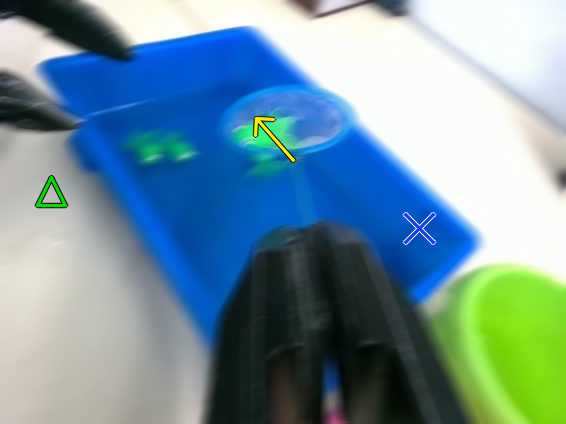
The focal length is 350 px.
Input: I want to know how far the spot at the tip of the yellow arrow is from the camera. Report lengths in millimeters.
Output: 225
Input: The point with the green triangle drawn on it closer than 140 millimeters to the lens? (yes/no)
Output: no
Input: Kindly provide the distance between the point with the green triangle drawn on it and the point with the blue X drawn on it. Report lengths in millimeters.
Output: 294
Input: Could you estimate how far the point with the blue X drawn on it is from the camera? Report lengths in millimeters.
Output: 265
